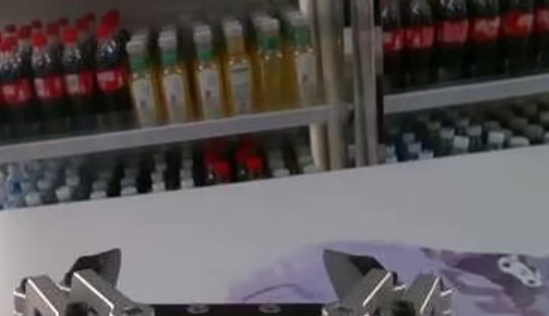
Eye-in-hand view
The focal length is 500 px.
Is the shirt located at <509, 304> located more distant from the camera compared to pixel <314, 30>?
no
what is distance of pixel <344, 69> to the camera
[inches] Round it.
It's about 41 in away.
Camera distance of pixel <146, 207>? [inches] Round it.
Its depth is about 22 in.
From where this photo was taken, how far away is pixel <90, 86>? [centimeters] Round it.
Approximately 104 cm.
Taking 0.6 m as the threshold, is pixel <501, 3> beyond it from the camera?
yes
